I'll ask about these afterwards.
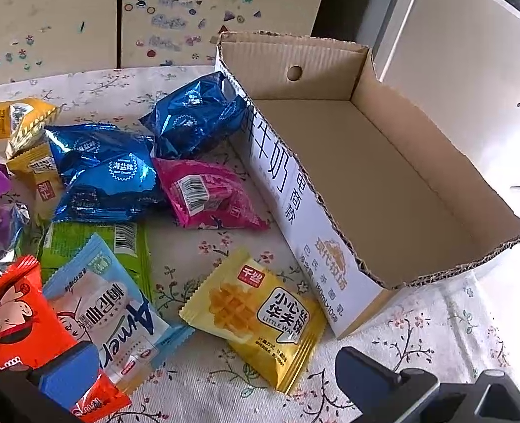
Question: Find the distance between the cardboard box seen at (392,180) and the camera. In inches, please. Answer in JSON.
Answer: {"value_in": 14.3}

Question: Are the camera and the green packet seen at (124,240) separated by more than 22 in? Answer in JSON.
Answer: {"value": false}

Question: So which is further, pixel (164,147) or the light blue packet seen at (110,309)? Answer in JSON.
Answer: {"value": "pixel (164,147)"}

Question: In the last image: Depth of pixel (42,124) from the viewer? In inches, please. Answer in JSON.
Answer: {"value_in": 11.1}

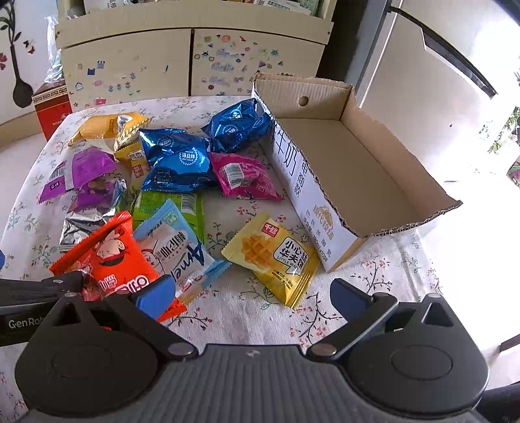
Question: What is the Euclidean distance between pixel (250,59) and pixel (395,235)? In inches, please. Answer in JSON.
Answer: {"value_in": 16.1}

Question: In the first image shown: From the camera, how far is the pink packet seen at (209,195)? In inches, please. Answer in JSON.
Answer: {"value_in": 9.8}

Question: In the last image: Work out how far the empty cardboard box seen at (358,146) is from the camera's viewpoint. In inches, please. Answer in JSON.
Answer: {"value_in": 14.7}

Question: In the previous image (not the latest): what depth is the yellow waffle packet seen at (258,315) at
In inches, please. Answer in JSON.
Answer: {"value_in": 8.6}

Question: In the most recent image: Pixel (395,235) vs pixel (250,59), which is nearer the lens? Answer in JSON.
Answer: {"value": "pixel (395,235)"}

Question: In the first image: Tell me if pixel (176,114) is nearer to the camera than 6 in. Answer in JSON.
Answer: {"value": false}

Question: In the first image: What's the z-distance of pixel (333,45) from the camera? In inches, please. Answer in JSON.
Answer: {"value_in": 15.4}

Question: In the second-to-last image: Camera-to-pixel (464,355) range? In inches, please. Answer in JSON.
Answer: {"value_in": 9.9}

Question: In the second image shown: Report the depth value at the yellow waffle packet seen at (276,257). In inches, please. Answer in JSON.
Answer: {"value_in": 8.7}

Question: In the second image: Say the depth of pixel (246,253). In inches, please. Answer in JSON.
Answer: {"value_in": 8.5}

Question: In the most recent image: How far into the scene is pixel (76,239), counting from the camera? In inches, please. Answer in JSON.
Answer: {"value_in": 7.5}

